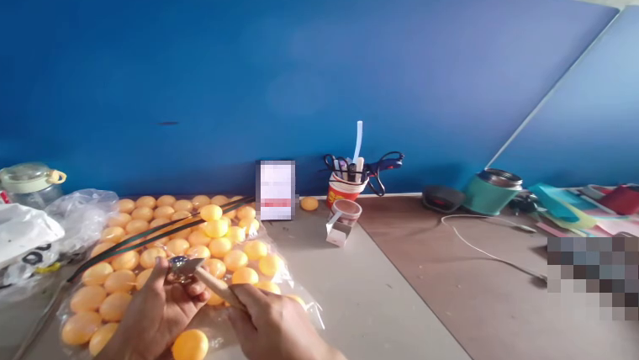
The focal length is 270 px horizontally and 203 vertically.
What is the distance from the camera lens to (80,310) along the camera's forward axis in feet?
1.052

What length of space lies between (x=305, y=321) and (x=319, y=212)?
0.335 metres

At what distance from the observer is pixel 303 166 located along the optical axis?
595mm

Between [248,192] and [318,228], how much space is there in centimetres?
17.5

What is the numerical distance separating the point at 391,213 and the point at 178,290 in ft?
1.667

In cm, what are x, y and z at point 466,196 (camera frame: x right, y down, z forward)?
(34.8, 4.3, 79.4)

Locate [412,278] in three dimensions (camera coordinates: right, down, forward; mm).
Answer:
(145, 215, 557)

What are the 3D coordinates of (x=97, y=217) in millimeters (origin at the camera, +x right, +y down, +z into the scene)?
(-384, 93, 411)

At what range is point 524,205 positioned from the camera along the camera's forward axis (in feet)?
2.938

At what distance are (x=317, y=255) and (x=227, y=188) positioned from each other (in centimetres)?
24.5

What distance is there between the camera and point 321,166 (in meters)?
0.604

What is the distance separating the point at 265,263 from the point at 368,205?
1.115 feet

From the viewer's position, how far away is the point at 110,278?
362 millimetres

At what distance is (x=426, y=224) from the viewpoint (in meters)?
0.718

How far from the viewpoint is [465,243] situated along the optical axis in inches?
26.70

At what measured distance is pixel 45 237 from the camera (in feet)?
1.126

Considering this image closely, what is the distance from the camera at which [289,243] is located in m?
0.548

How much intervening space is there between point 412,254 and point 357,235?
104 mm
